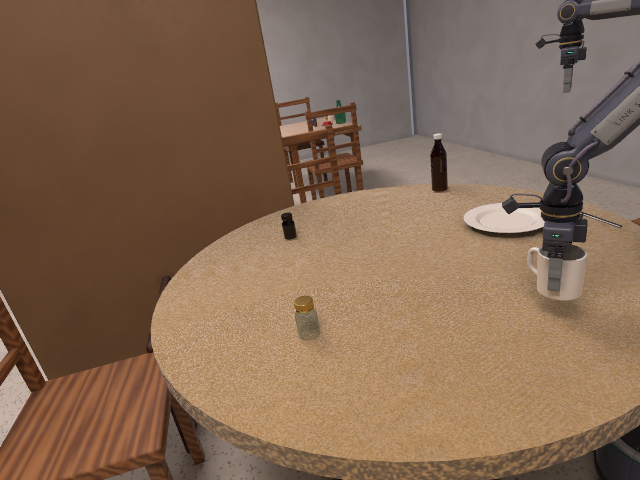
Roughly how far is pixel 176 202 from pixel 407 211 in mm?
984

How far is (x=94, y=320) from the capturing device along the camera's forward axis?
186.8cm

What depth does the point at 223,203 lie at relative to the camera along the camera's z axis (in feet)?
6.005

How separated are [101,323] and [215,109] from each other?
1.104 metres

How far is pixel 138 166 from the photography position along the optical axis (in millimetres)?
1690

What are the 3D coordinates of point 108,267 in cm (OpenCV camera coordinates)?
(-93.2, 12.1, 180.1)

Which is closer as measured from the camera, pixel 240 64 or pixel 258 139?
pixel 240 64

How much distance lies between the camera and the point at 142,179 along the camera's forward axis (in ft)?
5.613

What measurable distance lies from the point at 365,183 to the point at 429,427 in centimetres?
409.9

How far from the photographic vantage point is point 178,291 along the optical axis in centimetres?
122.4

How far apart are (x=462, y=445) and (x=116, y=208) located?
1606mm

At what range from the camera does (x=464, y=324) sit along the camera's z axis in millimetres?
874

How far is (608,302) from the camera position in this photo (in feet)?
2.844

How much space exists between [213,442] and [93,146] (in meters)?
1.266

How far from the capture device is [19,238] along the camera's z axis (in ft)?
5.483

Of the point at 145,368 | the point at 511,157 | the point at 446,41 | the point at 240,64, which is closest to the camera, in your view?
the point at 145,368

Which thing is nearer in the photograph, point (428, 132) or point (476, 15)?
point (476, 15)

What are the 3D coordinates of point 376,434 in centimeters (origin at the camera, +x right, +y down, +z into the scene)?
(9.0, 31.1, 65.4)

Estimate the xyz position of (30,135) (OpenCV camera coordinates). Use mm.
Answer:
(-1102, -398, 1557)

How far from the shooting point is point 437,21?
545.2 cm

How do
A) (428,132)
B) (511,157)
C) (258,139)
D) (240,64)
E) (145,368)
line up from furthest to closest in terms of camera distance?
(428,132)
(511,157)
(258,139)
(240,64)
(145,368)

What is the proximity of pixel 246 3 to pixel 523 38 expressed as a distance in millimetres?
3585
